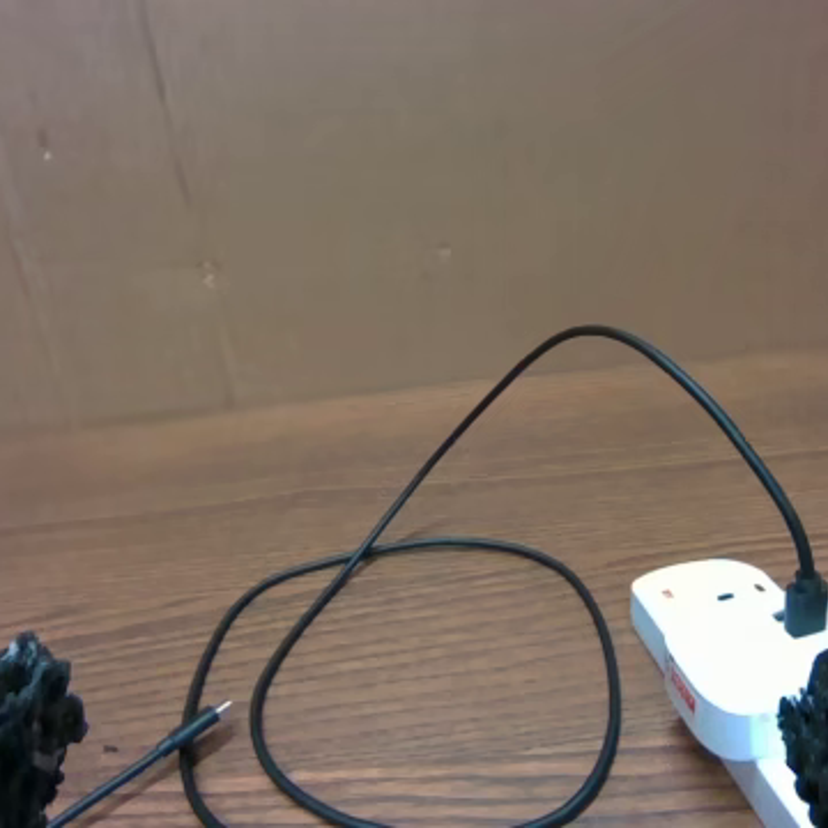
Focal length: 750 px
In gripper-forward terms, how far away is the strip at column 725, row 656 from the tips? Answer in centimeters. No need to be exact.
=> ~13 cm
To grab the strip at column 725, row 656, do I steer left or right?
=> right
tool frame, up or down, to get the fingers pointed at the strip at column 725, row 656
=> down
